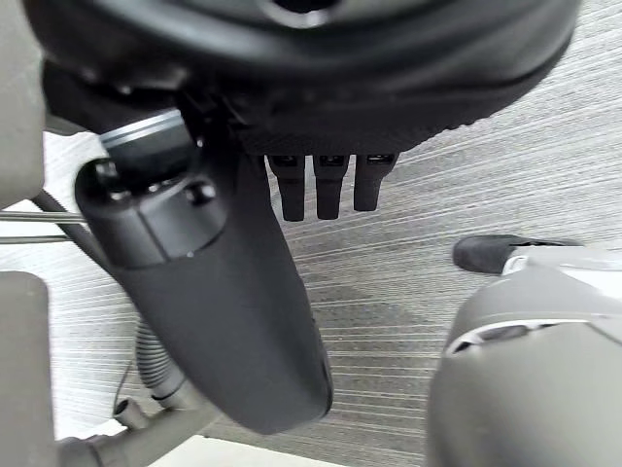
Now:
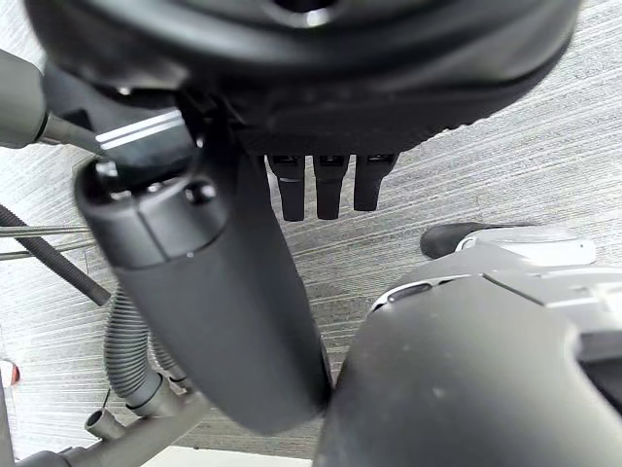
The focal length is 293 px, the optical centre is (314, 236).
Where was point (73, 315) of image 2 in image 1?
[97, 297]
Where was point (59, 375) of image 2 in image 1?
[80, 352]
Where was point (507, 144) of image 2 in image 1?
[556, 155]
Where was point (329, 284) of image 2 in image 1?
[352, 287]
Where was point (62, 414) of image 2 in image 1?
[81, 391]
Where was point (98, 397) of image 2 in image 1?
[116, 378]
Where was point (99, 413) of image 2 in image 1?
[125, 402]
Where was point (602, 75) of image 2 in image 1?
out of view
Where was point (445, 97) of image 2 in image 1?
on the gripper
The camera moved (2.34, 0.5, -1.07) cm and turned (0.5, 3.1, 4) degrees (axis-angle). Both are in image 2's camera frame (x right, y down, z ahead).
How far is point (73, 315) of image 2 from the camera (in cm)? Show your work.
Match in image 1: (97, 297)
Lens distortion: small
Corrected for the turn = (97, 297) rotated by (-0.5, -3.1, -4) degrees = (76, 319)
Shift in y = 319 - 315 = 4 px, too small to triangulate
Depth by eye ≈ 101.1 cm
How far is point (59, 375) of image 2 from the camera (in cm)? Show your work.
Match in image 1: (80, 352)
Lens distortion: small
Corrected for the turn = (80, 352) rotated by (-0.5, -3.1, -4) degrees = (61, 378)
Shift in y = 378 - 375 = 3 px, too small to triangulate
Depth by eye ≈ 105.2 cm
